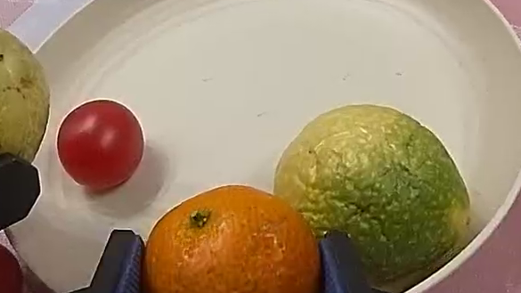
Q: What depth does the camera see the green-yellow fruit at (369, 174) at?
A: I'd say 12.6 centimeters.
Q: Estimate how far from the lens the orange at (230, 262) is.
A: The depth is 10.5 centimeters.
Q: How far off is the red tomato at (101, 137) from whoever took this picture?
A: Looks like 18.3 centimeters.
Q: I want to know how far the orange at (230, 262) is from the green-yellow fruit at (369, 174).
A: About 4.2 centimeters apart.
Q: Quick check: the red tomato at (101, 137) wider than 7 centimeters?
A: No.
